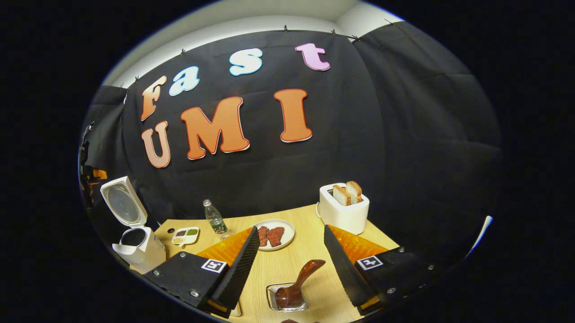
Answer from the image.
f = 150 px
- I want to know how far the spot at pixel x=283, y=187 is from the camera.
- about 77.7 centimetres
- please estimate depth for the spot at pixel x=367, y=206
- about 39.5 centimetres
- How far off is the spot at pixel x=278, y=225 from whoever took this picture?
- about 58.7 centimetres
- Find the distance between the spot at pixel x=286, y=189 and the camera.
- about 78.1 centimetres
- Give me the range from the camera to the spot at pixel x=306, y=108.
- about 70.3 centimetres
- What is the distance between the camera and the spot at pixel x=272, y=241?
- about 47.8 centimetres
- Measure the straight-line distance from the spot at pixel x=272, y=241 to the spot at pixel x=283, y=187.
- about 35.5 centimetres
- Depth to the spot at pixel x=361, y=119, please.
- about 73.1 centimetres
